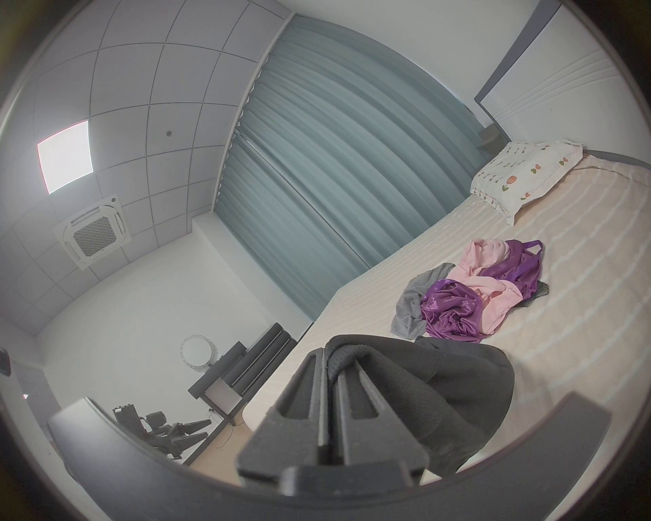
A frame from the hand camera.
**Question:** Find the depth of the point at column 306, row 162.
A. 3.11 meters B. 1.71 meters C. 10.29 meters D. 5.66 meters
**Answer:** B.

**Question:** What is the distance between the camera and the point at column 249, row 104?
A. 1.63 meters B. 0.85 meters
**Answer:** A.

**Question:** Find the distance between the point at column 332, row 290 and the camera.
A. 1.23 meters B. 2.43 meters
**Answer:** B.

**Question:** Depth reading at the point at column 217, row 127?
A. 1.68 meters B. 0.79 meters
**Answer:** A.

